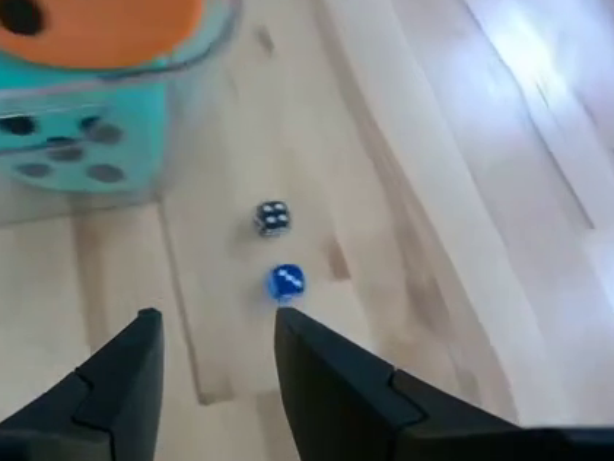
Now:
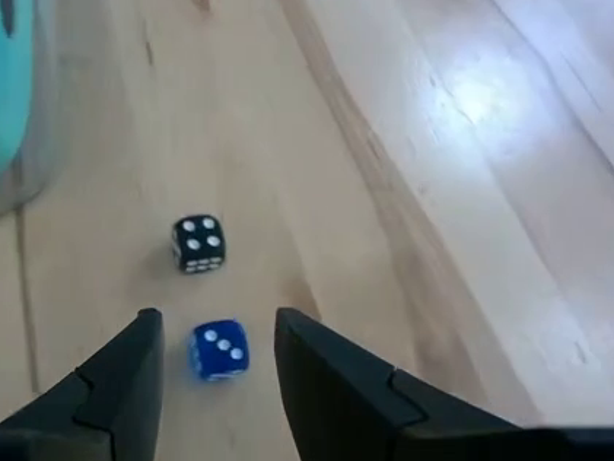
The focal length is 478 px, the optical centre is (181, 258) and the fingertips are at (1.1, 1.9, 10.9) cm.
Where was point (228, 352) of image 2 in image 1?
[293, 282]
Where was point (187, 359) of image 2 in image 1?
[267, 287]
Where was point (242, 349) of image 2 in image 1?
[301, 280]
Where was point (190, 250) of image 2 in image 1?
[268, 223]
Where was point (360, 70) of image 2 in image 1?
[379, 93]
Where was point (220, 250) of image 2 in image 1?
[287, 222]
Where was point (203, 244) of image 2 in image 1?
[276, 219]
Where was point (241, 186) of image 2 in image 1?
[297, 179]
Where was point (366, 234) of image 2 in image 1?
[378, 212]
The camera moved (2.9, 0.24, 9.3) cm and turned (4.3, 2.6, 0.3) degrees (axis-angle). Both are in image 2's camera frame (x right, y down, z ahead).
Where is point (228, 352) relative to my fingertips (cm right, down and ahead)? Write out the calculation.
Same point in image 1: (293, 282)
Lens distortion: small
Corrected for the turn = (293, 282) rotated by (-4.3, -2.6, -0.3) degrees = (271, 317)
Parallax in x = 271 - 228 = 43 px
Pixels from centre = 271 - 181 = 90 px
Depth = (focal length · move right - pixels from centre · move ahead) / parallax = (478 · 2.9 - 90 · 9.3) / 43 = (1386.2 - 837) / 43 = 549.2 / 43 = 12.8 cm
Right of the camera = (x - centre x) · depth / focal length = (228 - 181) · 12.8 / 478 = 1.3 cm
Down from the camera = (y - centre y) · depth / focal length = (352 - 258) · 12.8 / 478 = 2.5 cm
Offset = (right, down, depth) - fingertips = (1.3, 2.5, 12.8) - (1.1, 1.9, 10.9) = (0.2, 0.6, 1.9) cm
Between the fingers? no
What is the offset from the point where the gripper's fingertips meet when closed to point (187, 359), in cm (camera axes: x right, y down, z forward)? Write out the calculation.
Same point in image 1: (267, 287)
Lens distortion: small
Corrected for the turn = (267, 287) rotated by (-4.3, -2.6, -0.3) degrees = (246, 323)
Parallax in x = 246 - 187 = 59 px
Pixels from centre = 246 - 181 = 65 px
Depth = (focal length · move right - pixels from centre · move ahead) / parallax = (478 · 2.9 - 65 · 9.3) / 59 = (1386.2 - 604.5) / 59 = 781.7 / 59 = 13.2 cm
Right of the camera = (x - centre x) · depth / focal length = (187 - 181) · 13.2 / 478 = 0.2 cm
Down from the camera = (y - centre y) · depth / focal length = (359 - 258) · 13.2 / 478 = 2.8 cm
Offset = (right, down, depth) - fingertips = (0.2, 2.8, 13.2) - (1.1, 1.9, 10.9) = (-0.9, 0.9, 2.3) cm
Between the fingers? no
